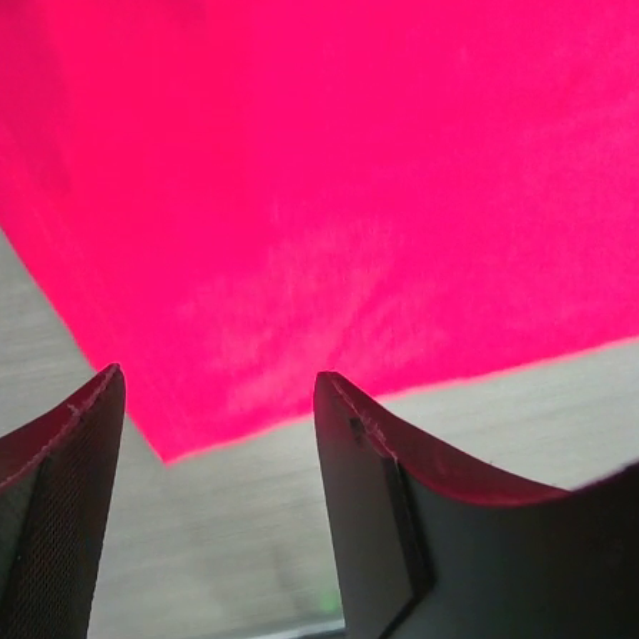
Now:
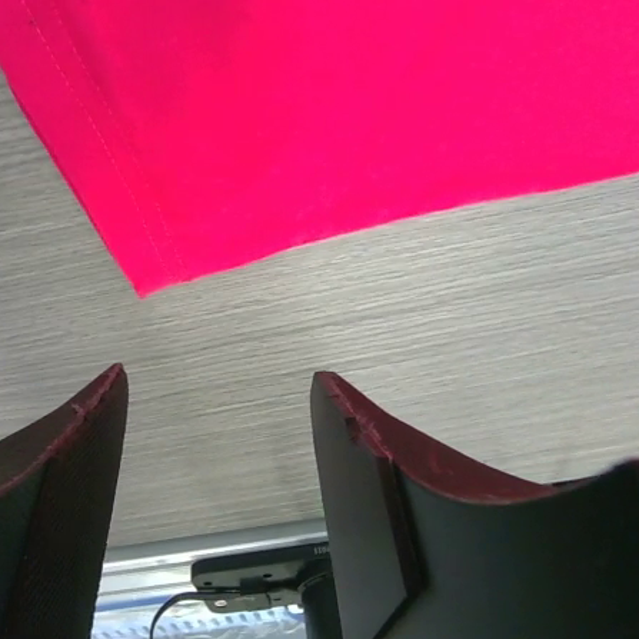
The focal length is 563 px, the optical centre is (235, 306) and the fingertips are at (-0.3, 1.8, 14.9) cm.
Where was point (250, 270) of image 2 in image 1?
[249, 439]
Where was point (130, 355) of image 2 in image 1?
[155, 502]
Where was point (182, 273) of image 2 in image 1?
[195, 442]
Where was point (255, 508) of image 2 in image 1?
[259, 611]
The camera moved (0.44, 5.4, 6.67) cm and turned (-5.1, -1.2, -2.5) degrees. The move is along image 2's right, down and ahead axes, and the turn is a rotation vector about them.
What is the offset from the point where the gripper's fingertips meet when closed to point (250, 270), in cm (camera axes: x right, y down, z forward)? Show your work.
Match in image 1: (249, 439)
Lens distortion: small
Corrected for the turn = (249, 439) rotated by (5.1, 1.2, 2.5) degrees = (256, 388)
Parallax in y = 388 - 270 = 118 px
Pixels from centre = 388 - 306 = 82 px
Depth = (focal length · move down - pixels from centre · move ahead) / parallax = (563 · 5.4 - 82 · 6.67) / 118 = (3040.2 - 546.94) / 118 = 2493.26 / 118 = 21.1 cm
Right of the camera = (x - centre x) · depth / focal length = (250 - 235) · 21.1 / 563 = 0.6 cm
Down from the camera = (y - centre y) · depth / focal length = (270 - 306) · 21.1 / 563 = -1.3 cm
From the fingertips = (right, down, depth) - fingertips = (0.6, -1.3, 21.1) - (-0.3, 1.8, 14.9) = (0.9, -3.1, 6.2) cm
Would the fingertips close on that exact spot? no
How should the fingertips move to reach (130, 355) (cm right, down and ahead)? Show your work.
Match in image 1: (155, 502)
Lens distortion: small
Corrected for the turn = (155, 502) rotated by (5.1, 1.2, 2.5) degrees = (162, 444)
Parallax in y = 444 - 355 = 89 px
Pixels from centre = 444 - 306 = 138 px
Depth = (focal length · move down - pixels from centre · move ahead) / parallax = (563 · 5.4 - 138 · 6.67) / 89 = (3040.2 - 920.46) / 89 = 2119.74 / 89 = 23.8 cm
Right of the camera = (x - centre x) · depth / focal length = (130 - 235) · 23.8 / 563 = -4.4 cm
Down from the camera = (y - centre y) · depth / focal length = (355 - 306) · 23.8 / 563 = 2.1 cm
From the fingertips = (right, down, depth) - fingertips = (-4.4, 2.1, 23.8) - (-0.3, 1.8, 14.9) = (-4.1, 0.3, 8.9) cm
Would the fingertips close on that exact spot? no
